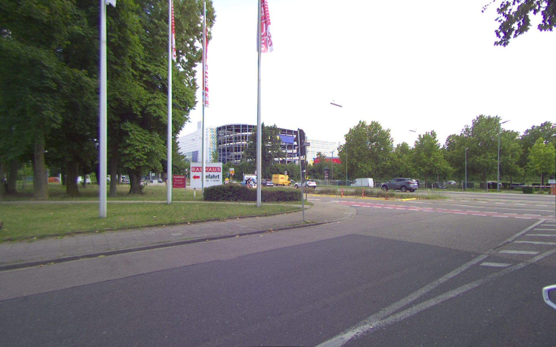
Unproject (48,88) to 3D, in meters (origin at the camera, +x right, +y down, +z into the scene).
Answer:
(-9.54, -3.43, 11.74)

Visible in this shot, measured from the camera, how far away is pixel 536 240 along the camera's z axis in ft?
21.7

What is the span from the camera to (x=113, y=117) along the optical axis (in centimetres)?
1756

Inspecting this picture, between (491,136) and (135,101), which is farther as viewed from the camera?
(491,136)

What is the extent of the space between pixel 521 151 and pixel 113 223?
3638 inches

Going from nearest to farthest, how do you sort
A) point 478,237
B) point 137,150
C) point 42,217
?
point 478,237 → point 42,217 → point 137,150

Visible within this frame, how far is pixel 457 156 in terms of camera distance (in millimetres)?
72942

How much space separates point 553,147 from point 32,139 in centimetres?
7993

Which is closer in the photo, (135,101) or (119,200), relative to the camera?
(119,200)

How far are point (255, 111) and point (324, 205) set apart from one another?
5995 mm

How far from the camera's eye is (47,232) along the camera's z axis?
722cm

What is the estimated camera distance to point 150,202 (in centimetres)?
1352

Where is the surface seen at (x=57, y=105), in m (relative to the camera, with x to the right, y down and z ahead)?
(-9.89, -2.98, 12.67)

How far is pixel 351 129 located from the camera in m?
67.2

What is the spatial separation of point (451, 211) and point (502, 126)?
7707 cm

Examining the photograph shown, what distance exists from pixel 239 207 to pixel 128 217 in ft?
13.9

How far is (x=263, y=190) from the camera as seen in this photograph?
1647 centimetres

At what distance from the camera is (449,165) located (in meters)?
67.2

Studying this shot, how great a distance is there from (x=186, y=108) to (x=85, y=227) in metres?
15.0

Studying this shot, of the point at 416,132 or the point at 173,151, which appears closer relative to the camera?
the point at 173,151

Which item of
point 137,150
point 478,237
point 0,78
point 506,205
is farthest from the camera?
point 137,150

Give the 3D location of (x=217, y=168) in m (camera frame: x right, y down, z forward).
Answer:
(-5.12, -0.54, 23.32)

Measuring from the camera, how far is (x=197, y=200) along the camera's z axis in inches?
562
